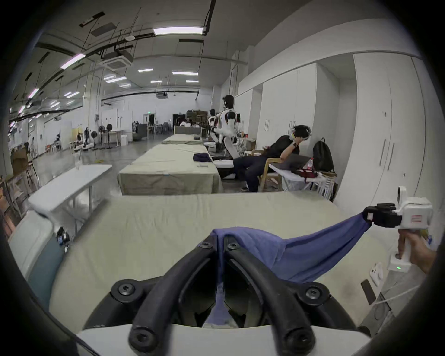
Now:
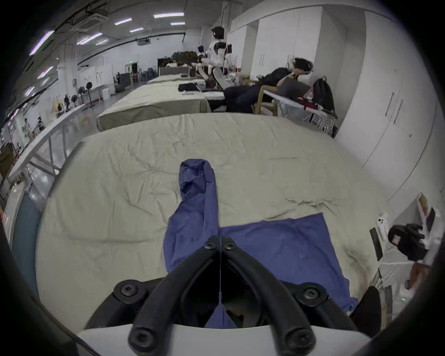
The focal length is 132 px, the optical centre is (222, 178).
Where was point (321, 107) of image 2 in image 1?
[320, 173]
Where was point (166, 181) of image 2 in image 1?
hidden
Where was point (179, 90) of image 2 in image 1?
[194, 159]
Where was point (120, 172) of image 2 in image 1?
[151, 247]
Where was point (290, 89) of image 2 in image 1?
[291, 163]
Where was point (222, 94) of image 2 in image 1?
[231, 162]
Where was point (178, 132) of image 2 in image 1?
[198, 215]
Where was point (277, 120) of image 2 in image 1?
[281, 196]
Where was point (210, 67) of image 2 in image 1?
[221, 136]
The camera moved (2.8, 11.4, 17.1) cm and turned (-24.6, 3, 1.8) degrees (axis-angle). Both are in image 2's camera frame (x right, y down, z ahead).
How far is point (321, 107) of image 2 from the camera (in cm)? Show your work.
Same point in image 1: (320, 173)
Lens distortion: too large to triangulate
Depth ≈ 93.4 cm
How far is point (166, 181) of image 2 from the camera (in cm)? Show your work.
Same point in image 1: hidden, so can't triangulate
Depth ≈ 38.1 cm
